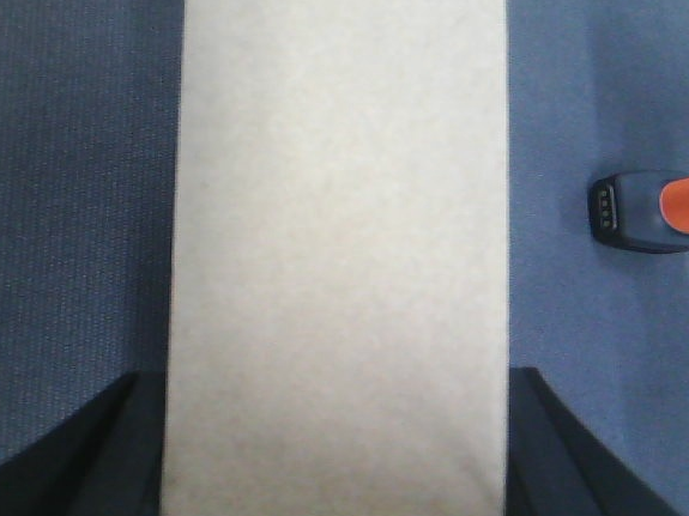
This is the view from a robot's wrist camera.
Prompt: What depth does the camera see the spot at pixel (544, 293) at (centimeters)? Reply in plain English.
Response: Looking through the camera, the spot at pixel (544, 293) is about 29.3 centimeters away.

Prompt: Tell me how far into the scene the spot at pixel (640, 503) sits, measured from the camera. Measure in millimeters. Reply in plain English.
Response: In this image, the depth of the spot at pixel (640, 503) is roughly 71 millimeters.

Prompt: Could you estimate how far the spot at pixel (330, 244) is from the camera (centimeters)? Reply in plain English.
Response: The distance between the lens and the spot at pixel (330, 244) is 8.2 centimeters.

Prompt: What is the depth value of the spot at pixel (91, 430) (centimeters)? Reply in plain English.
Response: In this image, the depth of the spot at pixel (91, 430) is roughly 8.1 centimeters.

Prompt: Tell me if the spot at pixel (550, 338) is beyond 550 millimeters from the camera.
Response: No.

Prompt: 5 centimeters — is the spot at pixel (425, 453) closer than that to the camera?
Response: No.

